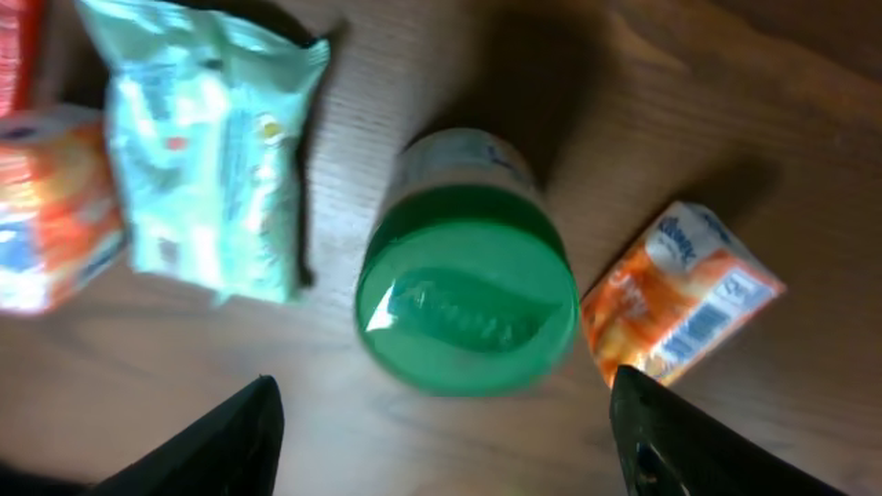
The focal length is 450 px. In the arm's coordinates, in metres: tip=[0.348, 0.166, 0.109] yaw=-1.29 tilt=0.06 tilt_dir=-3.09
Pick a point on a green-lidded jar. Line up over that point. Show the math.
Green-lidded jar: at (466, 296)
Spot straight below the gripper: (438, 308)
Error right in the image ≈ 0.008 m
Error up in the image ≈ 0.004 m
Image right, in the arm's axes = (cos(yaw), sin(yaw)) = (cos(-1.29), sin(-1.29)) = (0.277, -0.961)
Image up, in the arm's axes = (-sin(yaw), cos(yaw)) = (0.961, 0.277)
Move = error right × image right + error up × image up = 0.008 × (0.277, -0.961) + 0.004 × (0.961, 0.277) = (0.006, -0.007) m
Goal = tip + move = (0.348, 0.166) + (0.006, -0.007) = (0.354, 0.159) m
Distance to move = √(0.006² + (-0.007)²) = 0.009 m
Lined up before the move (within 0.02 m)? 0.009 < 0.02, so yes
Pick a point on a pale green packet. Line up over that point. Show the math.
Pale green packet: at (212, 83)
Spot straight below the gripper: (438, 308)
Error right in the image ≈ -0.082 m
Error up in the image ≈ 0.052 m
Image right, in the arm's axes = (cos(yaw), sin(yaw)) = (cos(-1.29), sin(-1.29)) = (0.277, -0.961)
Image up, in the arm's axes = (-sin(yaw), cos(yaw)) = (0.961, 0.277)
Move = error right × image right + error up × image up = -0.082 × (0.277, -0.961) + 0.052 × (0.961, 0.277) = (0.027, 0.093) m
Goal = tip + move = (0.348, 0.166) + (0.027, 0.093) = (0.375, 0.259) m
Distance to move = √(0.027² + 0.093²) = 0.097 m
Lined up before the move (within 0.02 m)? 0.097 ≥ 0.02, so no
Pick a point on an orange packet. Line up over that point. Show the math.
Orange packet: at (686, 287)
Spot straight below the gripper: (438, 308)
Error right in the image ≈ 0.093 m
Error up in the image ≈ -0.016 m, after correcting for the viewing angle (in raw pixels, the point is above the landing spot)
Image right, in the arm's axes = (cos(yaw), sin(yaw)) = (cos(-1.29), sin(-1.29)) = (0.277, -0.961)
Image up, in the arm's axes = (-sin(yaw), cos(yaw)) = (0.961, 0.277)
Move = error right × image right + error up × image up = 0.093 × (0.277, -0.961) + (-0.016) × (0.961, 0.277) = (0.010, -0.094) m
Goal = tip + move = (0.348, 0.166) + (0.010, -0.094) = (0.358, 0.072) m
Distance to move = √(0.010² + (-0.094)²) = 0.095 m
Lined up before the move (within 0.02 m)? 0.095 ≥ 0.02, so no
